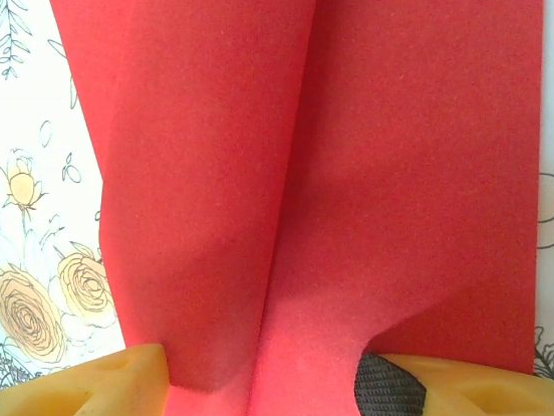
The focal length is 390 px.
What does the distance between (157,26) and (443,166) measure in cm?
5.2

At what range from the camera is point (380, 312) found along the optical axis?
0.242ft

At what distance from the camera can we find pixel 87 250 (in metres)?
0.102

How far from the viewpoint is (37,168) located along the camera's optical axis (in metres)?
0.100

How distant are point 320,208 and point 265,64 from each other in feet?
0.087

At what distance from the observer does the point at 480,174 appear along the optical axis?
60 millimetres

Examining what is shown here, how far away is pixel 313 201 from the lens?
0.235ft

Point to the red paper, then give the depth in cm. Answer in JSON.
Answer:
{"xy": [410, 170], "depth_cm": 6.4}

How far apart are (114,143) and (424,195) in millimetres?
59

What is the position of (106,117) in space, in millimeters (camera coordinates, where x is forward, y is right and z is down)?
(85, -37, -20)

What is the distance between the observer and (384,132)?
0.207 feet

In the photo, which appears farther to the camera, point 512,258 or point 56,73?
point 56,73

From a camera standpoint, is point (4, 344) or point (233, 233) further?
point (4, 344)

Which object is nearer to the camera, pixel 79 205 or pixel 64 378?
pixel 64 378

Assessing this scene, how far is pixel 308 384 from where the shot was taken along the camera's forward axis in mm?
86

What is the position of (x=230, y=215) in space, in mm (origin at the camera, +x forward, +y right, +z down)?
(72, -9, 1)

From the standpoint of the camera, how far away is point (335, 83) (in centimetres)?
6.3

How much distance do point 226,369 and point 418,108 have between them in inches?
2.64
